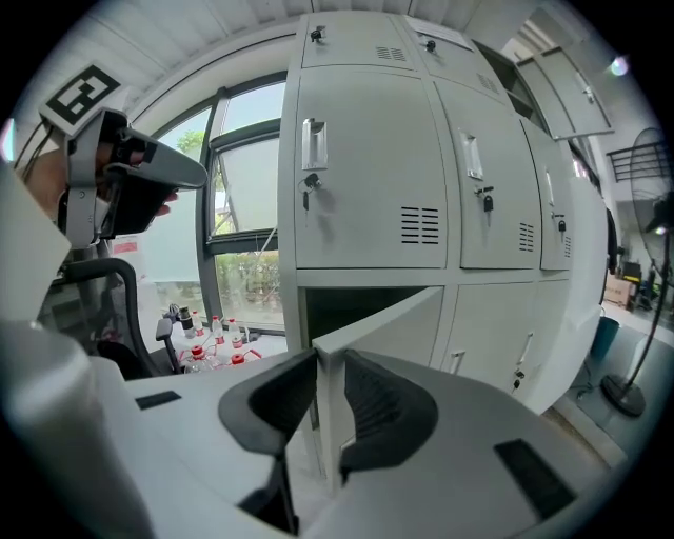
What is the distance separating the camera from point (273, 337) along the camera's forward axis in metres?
1.059

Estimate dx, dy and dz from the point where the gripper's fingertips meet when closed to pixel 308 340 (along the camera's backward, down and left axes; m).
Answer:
(-0.189, 0.081, 0.045)

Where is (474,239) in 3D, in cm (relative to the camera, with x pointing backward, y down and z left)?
(-22.7, -5.9, -25.1)

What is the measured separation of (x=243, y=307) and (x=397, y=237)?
4.412 ft

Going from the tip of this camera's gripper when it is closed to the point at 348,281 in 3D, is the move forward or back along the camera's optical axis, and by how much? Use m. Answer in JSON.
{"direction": "forward", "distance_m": 0.148}

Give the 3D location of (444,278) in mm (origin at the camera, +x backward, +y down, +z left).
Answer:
(-244, 11, -192)

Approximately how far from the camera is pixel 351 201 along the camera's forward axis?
0.236m

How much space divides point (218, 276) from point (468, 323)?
57.72 inches

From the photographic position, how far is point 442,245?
0.236 metres

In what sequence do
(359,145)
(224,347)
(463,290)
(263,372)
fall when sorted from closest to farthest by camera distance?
1. (263,372)
2. (359,145)
3. (463,290)
4. (224,347)

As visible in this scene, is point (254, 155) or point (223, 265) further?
point (223, 265)

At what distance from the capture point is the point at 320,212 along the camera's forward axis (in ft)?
0.794

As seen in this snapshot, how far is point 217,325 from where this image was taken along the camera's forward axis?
2.867 feet

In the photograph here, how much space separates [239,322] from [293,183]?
1.247m

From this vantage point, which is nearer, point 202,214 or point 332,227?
point 332,227

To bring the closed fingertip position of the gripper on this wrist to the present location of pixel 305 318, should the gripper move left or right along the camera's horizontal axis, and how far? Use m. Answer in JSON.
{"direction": "left", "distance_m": 0.046}

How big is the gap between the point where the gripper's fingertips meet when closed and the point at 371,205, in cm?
21.4

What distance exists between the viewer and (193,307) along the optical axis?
122.0 cm

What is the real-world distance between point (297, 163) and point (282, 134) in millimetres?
73

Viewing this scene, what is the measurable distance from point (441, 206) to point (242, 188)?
1.296 m

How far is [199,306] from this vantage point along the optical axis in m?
1.207

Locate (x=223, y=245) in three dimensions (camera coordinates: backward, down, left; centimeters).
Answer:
(-101.1, -19.3, 80.3)

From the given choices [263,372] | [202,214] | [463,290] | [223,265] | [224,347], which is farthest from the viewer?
[223,265]

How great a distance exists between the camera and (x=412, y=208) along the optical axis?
0.231 meters

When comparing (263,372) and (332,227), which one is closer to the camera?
(263,372)

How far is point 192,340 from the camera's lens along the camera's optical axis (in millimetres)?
861

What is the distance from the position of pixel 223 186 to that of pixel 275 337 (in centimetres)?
123.7
